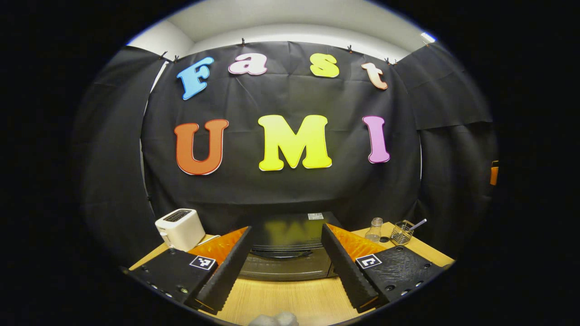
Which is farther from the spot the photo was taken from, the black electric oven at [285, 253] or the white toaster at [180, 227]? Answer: The white toaster
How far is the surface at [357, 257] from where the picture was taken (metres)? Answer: 0.073 metres
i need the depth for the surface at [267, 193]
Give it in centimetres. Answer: 61.0 centimetres
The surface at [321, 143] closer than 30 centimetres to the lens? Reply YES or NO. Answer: NO
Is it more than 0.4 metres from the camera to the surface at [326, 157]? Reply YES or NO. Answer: YES
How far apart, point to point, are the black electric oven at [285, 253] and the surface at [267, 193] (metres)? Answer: 0.386 metres
